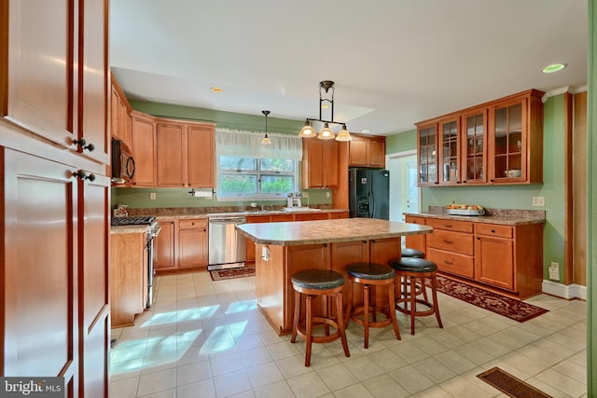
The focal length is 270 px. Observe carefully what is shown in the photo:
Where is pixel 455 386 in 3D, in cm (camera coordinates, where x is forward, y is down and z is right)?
(173, 120, 101)

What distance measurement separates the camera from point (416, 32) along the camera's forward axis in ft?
6.70

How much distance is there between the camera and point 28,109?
1.89 ft

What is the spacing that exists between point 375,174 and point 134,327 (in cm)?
467

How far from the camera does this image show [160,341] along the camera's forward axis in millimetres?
2260

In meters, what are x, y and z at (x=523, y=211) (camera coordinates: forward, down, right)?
(3.58, 0.16, 2.98)

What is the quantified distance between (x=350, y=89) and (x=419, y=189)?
2790 millimetres

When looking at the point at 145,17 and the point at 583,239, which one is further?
the point at 583,239

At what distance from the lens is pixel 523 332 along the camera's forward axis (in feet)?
7.88

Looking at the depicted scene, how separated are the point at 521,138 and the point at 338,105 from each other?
2442 millimetres

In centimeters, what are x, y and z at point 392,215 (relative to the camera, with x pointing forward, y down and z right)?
(600, 37, 208)

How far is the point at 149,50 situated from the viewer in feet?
7.64

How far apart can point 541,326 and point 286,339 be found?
7.74 ft

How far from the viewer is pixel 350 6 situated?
1758mm

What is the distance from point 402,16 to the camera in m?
1.86

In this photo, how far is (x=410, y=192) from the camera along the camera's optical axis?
6.32 m

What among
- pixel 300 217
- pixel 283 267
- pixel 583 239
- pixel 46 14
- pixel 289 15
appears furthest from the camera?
pixel 300 217

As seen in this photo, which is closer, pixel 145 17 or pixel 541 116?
pixel 145 17

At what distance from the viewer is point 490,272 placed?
337cm

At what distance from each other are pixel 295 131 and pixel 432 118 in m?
2.47

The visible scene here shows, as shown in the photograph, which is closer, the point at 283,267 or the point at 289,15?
the point at 289,15

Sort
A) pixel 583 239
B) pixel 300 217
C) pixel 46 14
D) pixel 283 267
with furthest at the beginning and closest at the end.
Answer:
pixel 300 217, pixel 583 239, pixel 283 267, pixel 46 14

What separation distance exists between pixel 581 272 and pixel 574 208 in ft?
2.45
